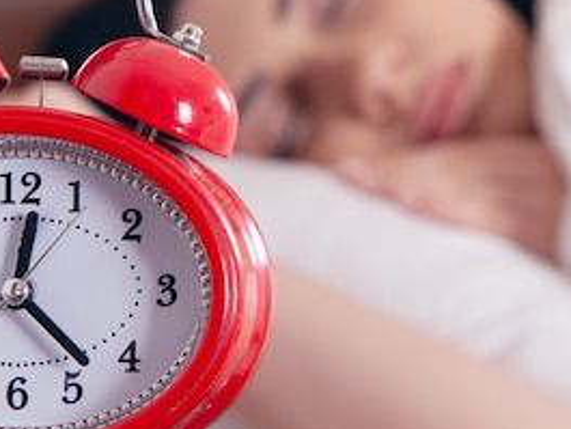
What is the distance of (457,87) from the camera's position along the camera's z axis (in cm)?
119

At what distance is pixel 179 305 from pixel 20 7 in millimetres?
805

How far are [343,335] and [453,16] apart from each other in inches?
17.4

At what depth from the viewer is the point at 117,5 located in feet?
4.10

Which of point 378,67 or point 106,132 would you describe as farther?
point 378,67

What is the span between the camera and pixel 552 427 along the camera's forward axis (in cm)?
80

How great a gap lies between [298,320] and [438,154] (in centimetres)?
30

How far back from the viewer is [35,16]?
1244 millimetres

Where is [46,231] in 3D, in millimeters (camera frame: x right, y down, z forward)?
(-85, 6, 478)

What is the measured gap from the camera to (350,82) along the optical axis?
115 centimetres

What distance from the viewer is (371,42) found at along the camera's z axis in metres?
1.15

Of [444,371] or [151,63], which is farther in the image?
[444,371]

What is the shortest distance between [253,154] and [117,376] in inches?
29.5

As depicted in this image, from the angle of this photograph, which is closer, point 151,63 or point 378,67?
point 151,63

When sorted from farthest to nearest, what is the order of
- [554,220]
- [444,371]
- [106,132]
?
[554,220] → [444,371] → [106,132]

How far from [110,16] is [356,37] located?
9.4 inches

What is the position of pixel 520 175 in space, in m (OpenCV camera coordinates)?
(0.19, -0.03, 1.08)

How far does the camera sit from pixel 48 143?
1.54 ft

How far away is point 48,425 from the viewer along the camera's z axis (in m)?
0.47

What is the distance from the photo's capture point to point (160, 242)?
18.7 inches

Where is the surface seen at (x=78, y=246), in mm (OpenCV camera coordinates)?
(-74, 11, 478)

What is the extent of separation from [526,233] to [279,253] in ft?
0.63

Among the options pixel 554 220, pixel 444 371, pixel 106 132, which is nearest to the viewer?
pixel 106 132
